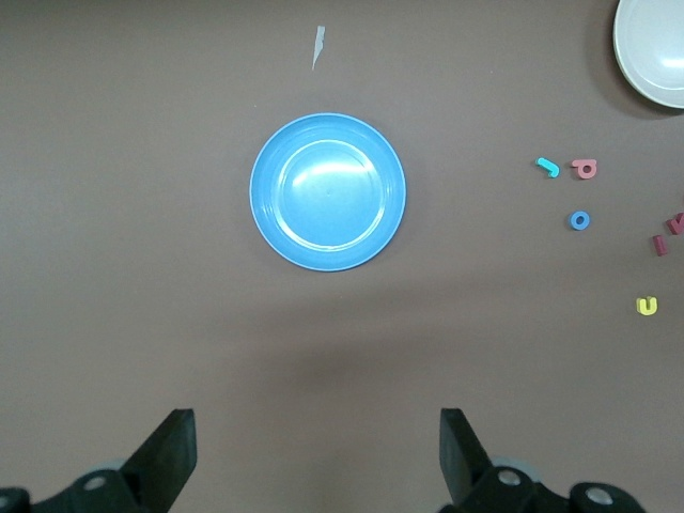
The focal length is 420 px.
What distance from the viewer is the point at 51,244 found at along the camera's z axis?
553 millimetres

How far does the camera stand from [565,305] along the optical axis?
1.861 feet

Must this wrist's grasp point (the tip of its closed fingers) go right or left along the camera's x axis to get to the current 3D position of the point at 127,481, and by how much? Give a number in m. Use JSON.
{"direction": "left", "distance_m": 0.048}

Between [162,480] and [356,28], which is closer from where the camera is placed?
[162,480]

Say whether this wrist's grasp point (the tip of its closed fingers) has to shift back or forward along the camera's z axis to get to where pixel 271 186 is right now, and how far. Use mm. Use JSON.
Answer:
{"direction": "forward", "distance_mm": 368}

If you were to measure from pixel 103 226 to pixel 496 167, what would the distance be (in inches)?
20.84

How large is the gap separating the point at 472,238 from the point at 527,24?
28.1cm

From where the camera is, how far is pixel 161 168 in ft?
1.78

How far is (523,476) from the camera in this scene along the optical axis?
10.5cm

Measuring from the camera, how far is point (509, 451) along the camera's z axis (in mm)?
592

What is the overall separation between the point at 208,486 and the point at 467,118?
2.061 feet

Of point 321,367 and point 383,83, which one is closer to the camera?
point 383,83

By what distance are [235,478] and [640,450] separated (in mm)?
586

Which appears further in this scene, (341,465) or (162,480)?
(341,465)

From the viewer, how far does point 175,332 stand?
22.38 inches

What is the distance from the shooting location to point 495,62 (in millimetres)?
529

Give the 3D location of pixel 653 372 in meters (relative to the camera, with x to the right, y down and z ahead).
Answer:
(0.435, 0.157, 0.580)

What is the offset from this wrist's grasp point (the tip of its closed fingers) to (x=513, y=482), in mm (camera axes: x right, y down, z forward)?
(52, -8, -63)

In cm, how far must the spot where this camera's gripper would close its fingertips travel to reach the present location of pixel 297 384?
43.2

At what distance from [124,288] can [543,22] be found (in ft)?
2.14

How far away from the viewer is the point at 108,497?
0.319ft

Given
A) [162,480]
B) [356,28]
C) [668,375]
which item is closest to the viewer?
[162,480]

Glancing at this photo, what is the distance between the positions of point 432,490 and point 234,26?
2.264ft

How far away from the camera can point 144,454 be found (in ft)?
0.38

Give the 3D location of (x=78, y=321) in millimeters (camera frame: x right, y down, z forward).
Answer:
(-367, 83, 566)

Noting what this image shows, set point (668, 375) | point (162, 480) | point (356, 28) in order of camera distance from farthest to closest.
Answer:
point (668, 375) → point (356, 28) → point (162, 480)

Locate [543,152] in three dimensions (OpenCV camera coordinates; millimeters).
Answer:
(261, -144, 543)
